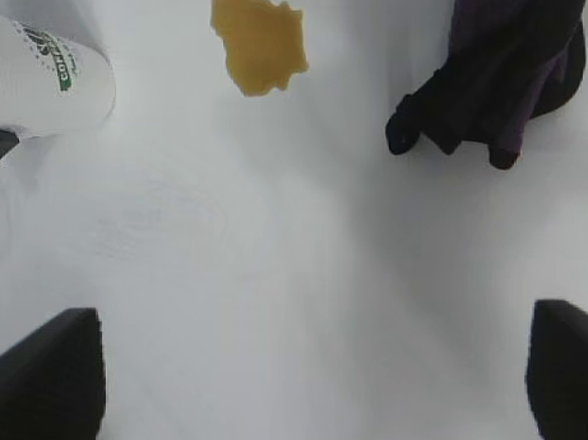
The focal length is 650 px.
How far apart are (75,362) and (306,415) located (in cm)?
27.6

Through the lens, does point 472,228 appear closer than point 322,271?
Yes

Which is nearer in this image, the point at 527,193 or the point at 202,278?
the point at 527,193

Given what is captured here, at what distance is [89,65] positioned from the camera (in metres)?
0.41

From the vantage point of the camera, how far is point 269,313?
375 mm

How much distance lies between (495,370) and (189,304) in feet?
0.63

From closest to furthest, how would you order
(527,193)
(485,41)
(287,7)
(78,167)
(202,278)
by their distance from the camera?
1. (485,41)
2. (527,193)
3. (287,7)
4. (202,278)
5. (78,167)

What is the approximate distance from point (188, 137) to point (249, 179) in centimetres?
5.2

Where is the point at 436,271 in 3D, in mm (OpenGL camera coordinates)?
(68, -24, -310)

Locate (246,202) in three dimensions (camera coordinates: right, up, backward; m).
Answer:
(-0.027, 0.010, -0.373)

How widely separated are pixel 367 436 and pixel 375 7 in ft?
0.71

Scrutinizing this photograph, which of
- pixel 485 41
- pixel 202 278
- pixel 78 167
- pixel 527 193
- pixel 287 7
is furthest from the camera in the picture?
pixel 78 167

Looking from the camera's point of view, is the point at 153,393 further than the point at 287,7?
Yes

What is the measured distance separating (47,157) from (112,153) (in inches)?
2.82

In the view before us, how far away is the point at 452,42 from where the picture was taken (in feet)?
0.86

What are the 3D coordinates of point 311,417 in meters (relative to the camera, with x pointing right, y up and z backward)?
(0.010, -0.108, -0.367)

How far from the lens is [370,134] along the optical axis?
1.052ft

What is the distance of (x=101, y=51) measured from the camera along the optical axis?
0.43 m

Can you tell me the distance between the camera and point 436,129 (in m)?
0.26

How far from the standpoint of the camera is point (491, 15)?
0.25m

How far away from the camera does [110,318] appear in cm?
45.9

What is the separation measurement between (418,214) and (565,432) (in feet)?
0.68

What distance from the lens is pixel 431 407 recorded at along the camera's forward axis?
1.058 feet
